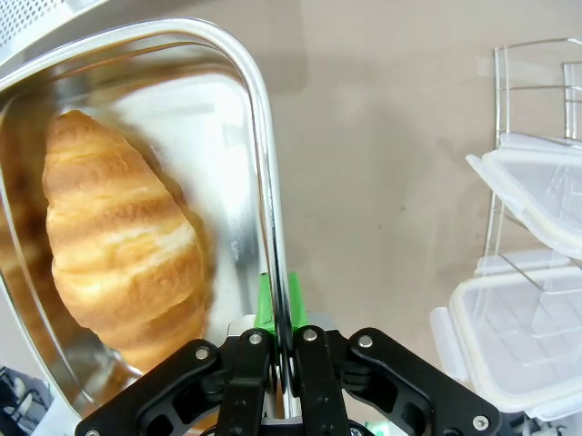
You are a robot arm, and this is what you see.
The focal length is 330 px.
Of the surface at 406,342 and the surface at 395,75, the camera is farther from the surface at 406,342.
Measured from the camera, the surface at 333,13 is 23.2 cm away.
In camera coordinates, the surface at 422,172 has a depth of 27.0 cm.
